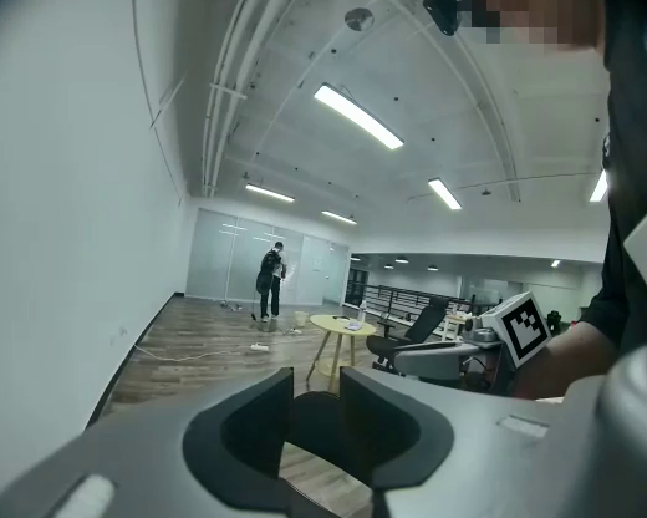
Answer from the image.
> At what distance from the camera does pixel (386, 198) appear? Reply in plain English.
In this image, the depth of pixel (386, 198) is roughly 15.6 feet.
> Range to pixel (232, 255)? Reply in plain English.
Measured from the camera, pixel (232, 255) is 14.2 feet away.
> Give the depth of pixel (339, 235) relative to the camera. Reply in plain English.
The camera is separated from pixel (339, 235) by 19.5 feet.
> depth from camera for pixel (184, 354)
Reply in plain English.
From where the picture was taken, pixel (184, 354) is about 4.9 feet away.
